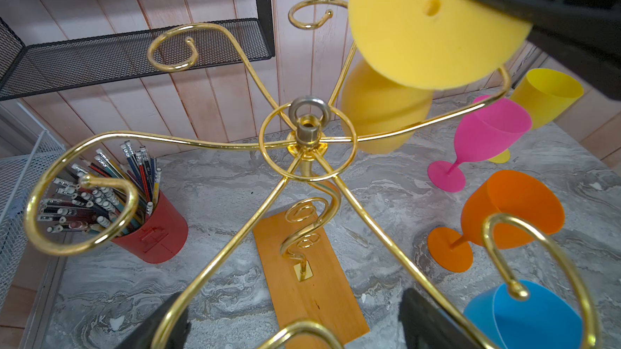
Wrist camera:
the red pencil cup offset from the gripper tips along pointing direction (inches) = 8.7
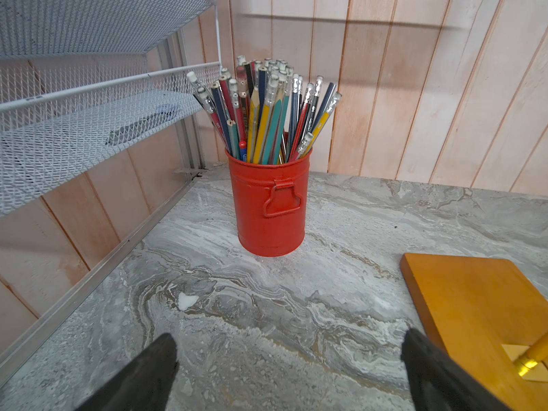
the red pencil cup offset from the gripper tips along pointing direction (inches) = 6.1
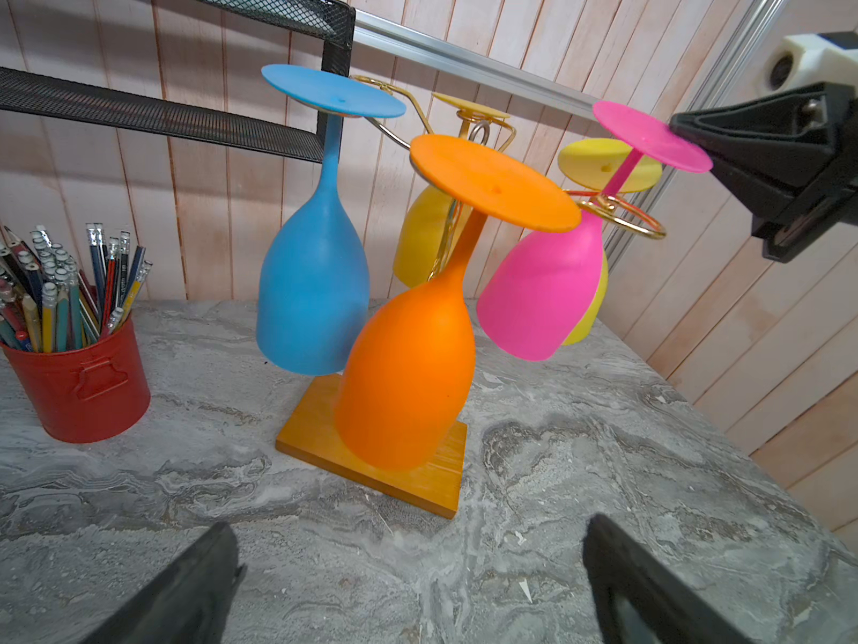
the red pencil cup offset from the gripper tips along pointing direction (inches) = 8.4
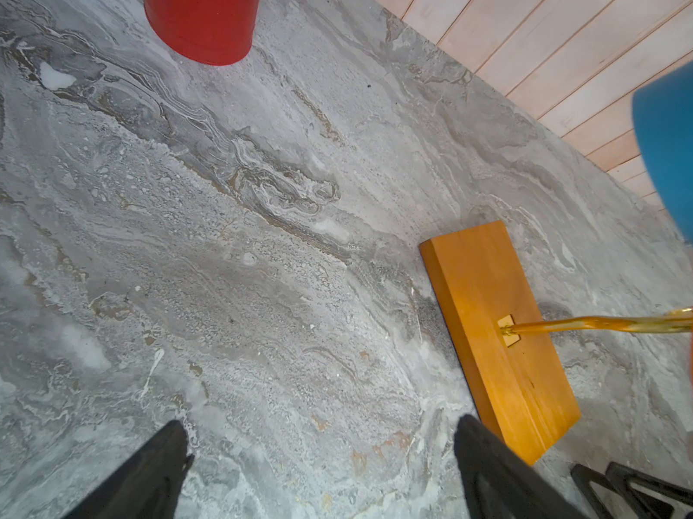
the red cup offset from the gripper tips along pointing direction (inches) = 8.9
